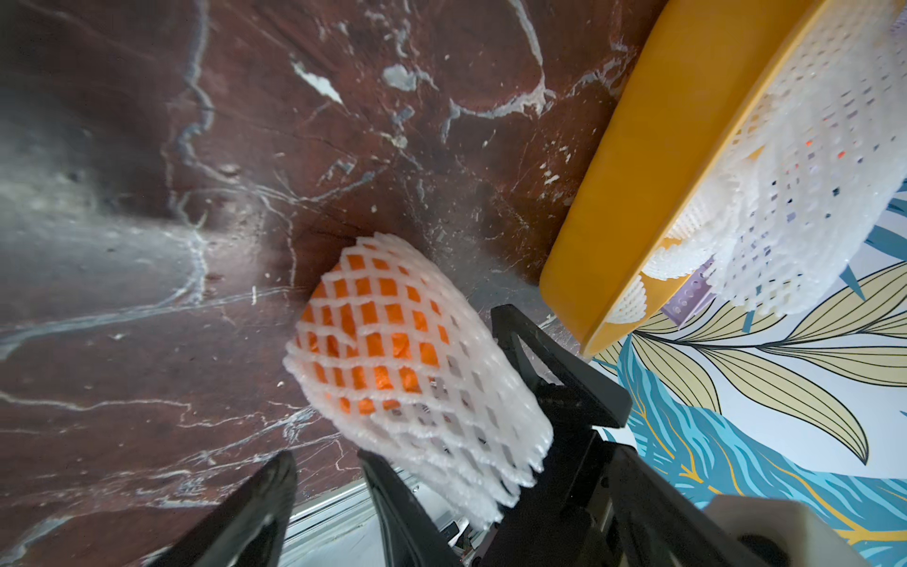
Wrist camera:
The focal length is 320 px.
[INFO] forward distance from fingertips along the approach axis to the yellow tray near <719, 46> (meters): 0.10
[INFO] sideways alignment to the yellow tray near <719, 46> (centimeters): right 12
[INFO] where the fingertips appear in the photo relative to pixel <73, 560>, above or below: above
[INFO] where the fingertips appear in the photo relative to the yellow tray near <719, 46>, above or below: below
